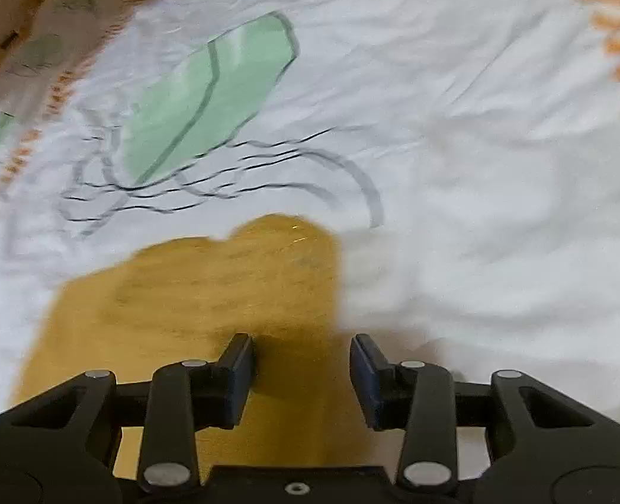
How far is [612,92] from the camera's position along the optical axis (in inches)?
8.18

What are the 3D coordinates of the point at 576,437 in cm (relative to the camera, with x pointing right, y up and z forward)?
(4.5, -3.1, 5.9)

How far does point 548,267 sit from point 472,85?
0.144 m

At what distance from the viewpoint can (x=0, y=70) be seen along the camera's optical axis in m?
0.795

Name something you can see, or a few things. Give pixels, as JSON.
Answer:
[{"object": "garment", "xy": [206, 292]}]

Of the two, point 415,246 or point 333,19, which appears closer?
point 415,246

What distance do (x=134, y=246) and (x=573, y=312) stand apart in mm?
286

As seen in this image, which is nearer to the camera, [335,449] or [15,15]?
[335,449]

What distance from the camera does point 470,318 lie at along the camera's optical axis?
173 mm

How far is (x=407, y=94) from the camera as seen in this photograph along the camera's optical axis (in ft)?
0.916

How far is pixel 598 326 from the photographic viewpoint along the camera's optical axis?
14.6cm

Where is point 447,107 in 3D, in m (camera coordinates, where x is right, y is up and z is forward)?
(0.086, 0.089, 0.256)

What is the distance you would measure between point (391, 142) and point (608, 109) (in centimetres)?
13.6

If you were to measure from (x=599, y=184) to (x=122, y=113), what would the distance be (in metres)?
0.525

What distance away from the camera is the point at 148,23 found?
0.711 metres

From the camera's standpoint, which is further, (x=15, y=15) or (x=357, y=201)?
(x=15, y=15)

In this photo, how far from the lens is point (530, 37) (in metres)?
0.261

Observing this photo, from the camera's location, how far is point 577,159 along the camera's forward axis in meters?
0.194
